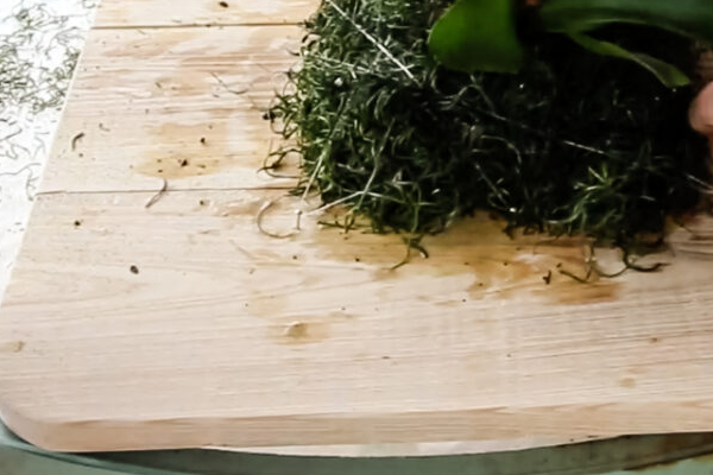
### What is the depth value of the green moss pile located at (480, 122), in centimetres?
Maybe 97.6 cm.

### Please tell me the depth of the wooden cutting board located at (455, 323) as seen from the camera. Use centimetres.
That's 92.2 cm.

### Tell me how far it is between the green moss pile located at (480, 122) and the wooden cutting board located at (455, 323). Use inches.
My estimate is 4.5 in.

